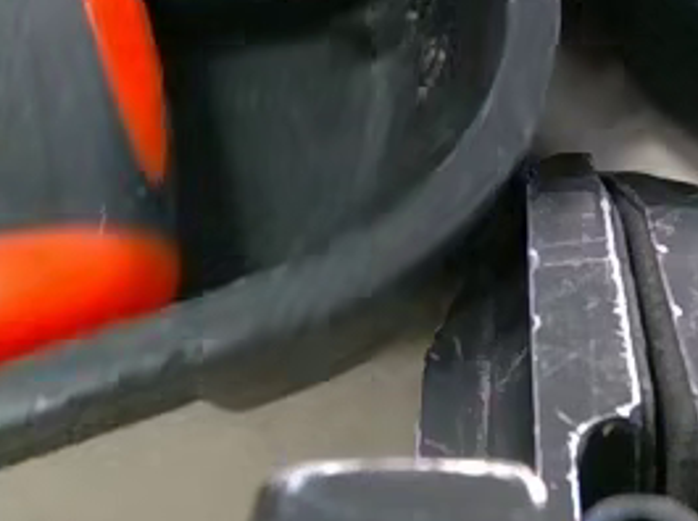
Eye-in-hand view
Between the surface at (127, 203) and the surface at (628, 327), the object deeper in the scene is the surface at (127, 203).
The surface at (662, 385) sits 6.6 cm from the camera.
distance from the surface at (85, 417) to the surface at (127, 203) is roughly 2.5 cm
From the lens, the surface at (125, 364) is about 7.3 cm away.
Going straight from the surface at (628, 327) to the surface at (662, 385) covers 0.4 cm.
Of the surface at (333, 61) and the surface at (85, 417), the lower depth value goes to the surface at (85, 417).
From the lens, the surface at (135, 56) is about 10.0 cm away.
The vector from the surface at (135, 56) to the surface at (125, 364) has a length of 3.8 cm.
